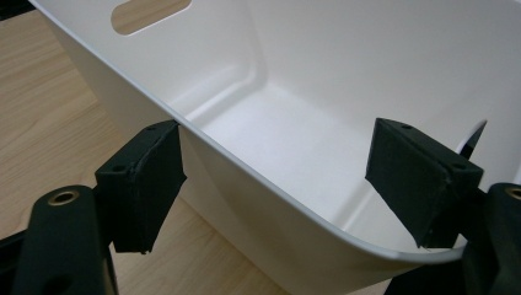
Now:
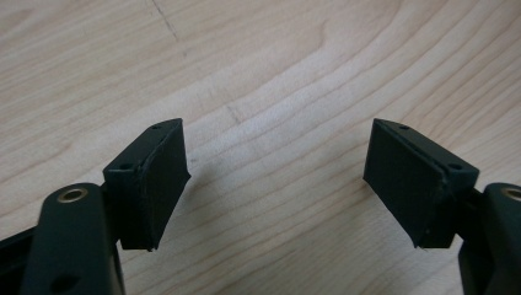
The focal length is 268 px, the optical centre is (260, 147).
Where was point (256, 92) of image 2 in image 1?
out of view
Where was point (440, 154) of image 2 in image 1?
on the gripper
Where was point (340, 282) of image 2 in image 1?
out of view
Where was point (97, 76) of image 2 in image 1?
out of view
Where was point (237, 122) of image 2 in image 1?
out of view
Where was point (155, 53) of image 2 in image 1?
out of view
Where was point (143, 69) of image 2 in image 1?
out of view
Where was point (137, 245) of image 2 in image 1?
on the gripper
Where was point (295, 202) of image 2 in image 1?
out of view
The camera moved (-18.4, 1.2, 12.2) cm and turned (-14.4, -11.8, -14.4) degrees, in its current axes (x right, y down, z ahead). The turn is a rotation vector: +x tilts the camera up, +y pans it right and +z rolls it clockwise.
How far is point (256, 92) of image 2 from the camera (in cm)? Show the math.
Match in image 1: out of view, so can't triangulate
Depth ≈ 13.0 cm
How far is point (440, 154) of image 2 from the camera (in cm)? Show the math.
Match in image 1: it moves with the camera, so can't triangulate
Depth ≈ 7.3 cm
